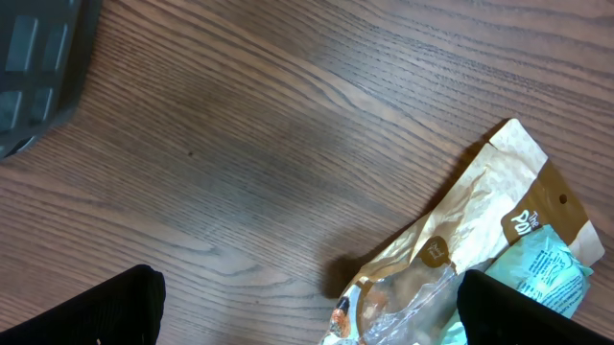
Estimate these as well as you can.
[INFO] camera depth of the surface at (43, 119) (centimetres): 19
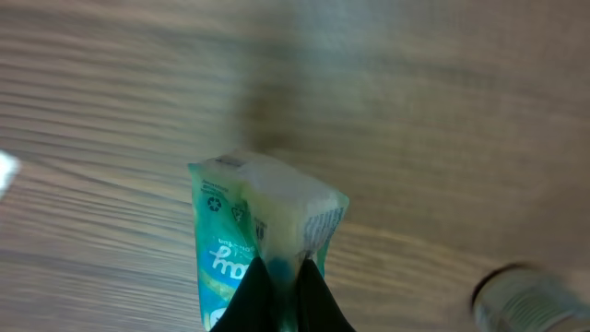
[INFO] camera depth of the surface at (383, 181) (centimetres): 20
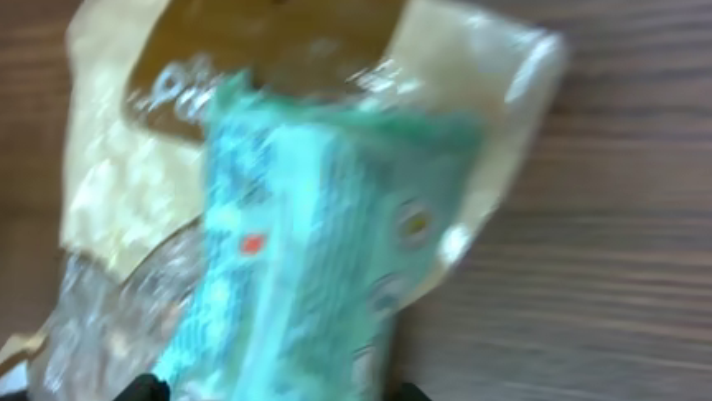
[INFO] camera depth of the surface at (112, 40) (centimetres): 16
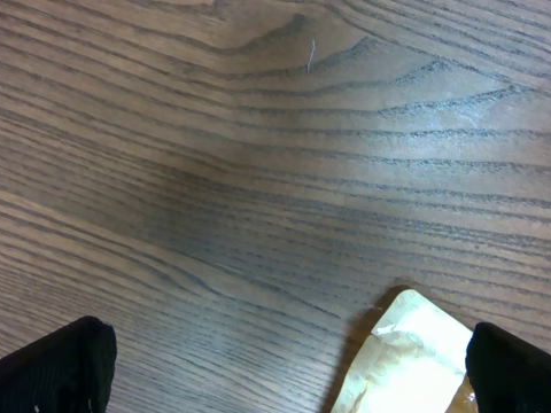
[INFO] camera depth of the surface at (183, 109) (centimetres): 17
